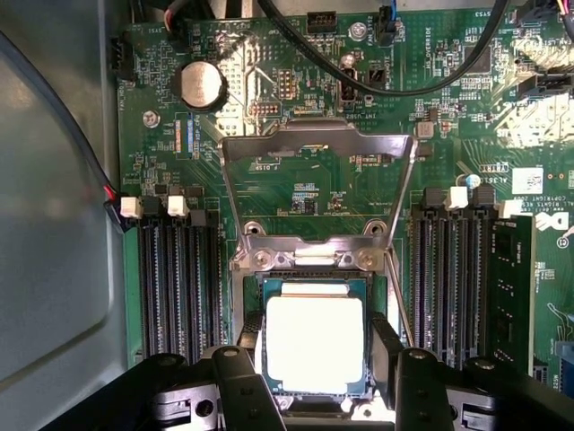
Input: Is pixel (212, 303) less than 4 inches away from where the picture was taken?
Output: No.
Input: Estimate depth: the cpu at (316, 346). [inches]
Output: 6.1
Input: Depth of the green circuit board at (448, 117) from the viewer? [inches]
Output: 6.1
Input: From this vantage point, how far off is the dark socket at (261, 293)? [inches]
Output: 6.3
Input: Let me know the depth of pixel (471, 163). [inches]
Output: 6.1
